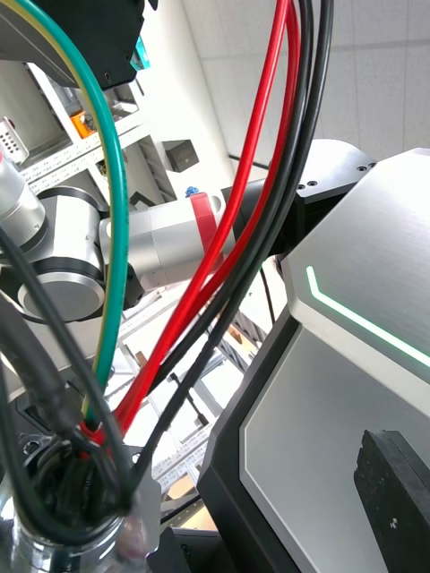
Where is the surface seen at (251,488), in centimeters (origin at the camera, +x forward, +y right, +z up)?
(18.6, 2.1, -10.9)

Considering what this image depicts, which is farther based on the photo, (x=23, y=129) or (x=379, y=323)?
(x=23, y=129)

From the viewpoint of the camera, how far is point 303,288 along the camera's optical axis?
0.715 ft

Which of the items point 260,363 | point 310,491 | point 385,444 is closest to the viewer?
point 385,444

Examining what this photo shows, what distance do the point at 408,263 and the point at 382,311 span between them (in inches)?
1.20

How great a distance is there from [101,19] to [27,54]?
2.9 centimetres

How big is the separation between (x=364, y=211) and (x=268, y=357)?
0.111m

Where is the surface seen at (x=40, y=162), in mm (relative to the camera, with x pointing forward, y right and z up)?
(1991, -977, 702)

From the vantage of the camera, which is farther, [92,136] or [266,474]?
[92,136]

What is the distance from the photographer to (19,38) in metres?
0.116

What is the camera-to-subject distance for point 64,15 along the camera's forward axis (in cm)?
11.5

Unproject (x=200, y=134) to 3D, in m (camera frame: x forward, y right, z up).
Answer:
(2.807, -0.094, 1.208)

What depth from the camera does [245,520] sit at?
18.4 cm

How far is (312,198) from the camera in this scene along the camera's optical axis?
11.27 inches

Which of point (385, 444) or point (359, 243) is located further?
point (359, 243)

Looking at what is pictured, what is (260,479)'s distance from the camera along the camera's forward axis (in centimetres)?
18.6

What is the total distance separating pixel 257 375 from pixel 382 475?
0.436ft

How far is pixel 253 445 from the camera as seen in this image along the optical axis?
0.199 m

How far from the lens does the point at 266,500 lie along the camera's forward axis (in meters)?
0.178

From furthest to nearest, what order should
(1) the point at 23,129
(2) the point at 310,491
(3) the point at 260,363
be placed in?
(1) the point at 23,129 > (3) the point at 260,363 > (2) the point at 310,491

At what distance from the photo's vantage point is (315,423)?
185 mm

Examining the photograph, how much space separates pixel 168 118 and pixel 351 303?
2.662 metres

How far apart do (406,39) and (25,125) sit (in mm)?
2098
